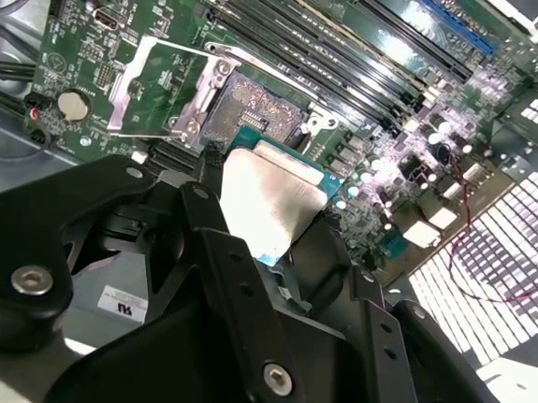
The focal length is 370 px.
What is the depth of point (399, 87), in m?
0.239
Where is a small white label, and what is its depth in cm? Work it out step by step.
Position in the image: (117, 301)
Edges: (119, 315), (127, 293)
Apparent span = √((127 - 119)² + (315 - 293)²) = 23 px
Real span ≈ 1.4 cm
Depth = focal length × real span / apparent span = 370 × 1.4 / 23 = 22.5 cm
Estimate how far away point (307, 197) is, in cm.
14.5
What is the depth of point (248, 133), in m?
0.135
